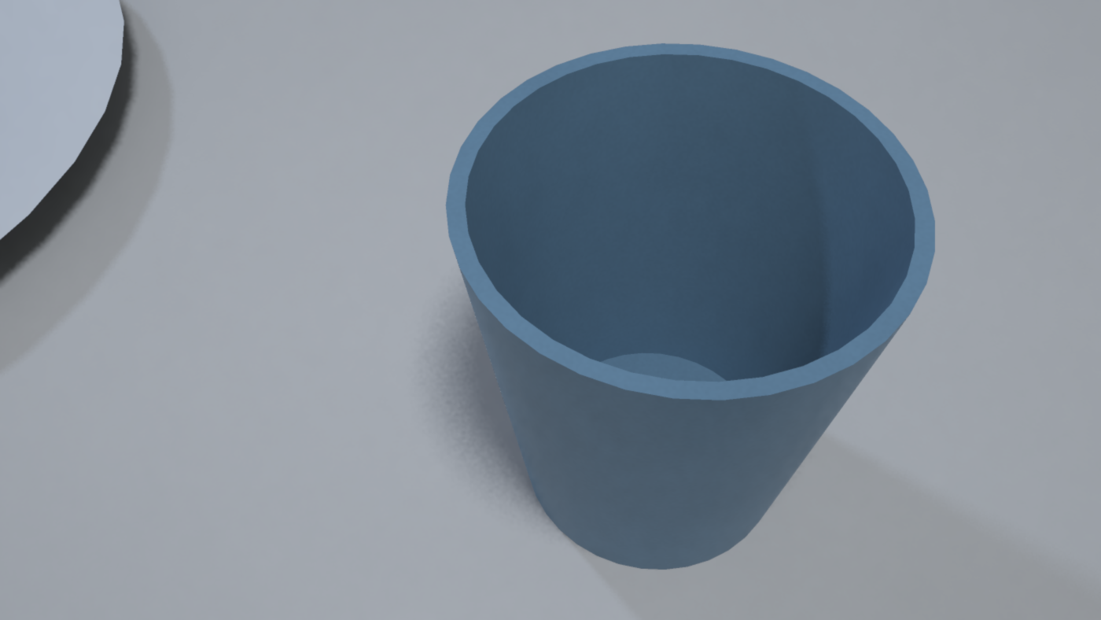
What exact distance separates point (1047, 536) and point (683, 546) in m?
0.078

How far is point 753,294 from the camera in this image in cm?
21.9

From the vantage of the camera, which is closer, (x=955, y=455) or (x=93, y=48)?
(x=955, y=455)

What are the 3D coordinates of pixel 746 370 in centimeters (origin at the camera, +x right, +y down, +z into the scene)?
(4.2, 1.3, 23.1)

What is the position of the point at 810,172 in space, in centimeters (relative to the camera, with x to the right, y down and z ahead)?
(4.7, -2.5, 19.4)

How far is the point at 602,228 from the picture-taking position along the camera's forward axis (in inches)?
8.47

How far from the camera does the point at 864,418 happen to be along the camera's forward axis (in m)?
0.237

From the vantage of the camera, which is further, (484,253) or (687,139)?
(687,139)

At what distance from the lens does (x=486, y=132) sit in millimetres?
179

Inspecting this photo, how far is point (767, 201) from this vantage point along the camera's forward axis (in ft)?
0.671

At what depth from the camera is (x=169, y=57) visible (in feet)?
1.023

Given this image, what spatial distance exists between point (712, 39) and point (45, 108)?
183 millimetres

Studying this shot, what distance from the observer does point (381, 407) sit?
23.8cm

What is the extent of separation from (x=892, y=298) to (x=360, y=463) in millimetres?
119

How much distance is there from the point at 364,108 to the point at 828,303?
0.501ft

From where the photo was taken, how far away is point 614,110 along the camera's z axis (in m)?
0.197

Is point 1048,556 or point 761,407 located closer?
point 761,407
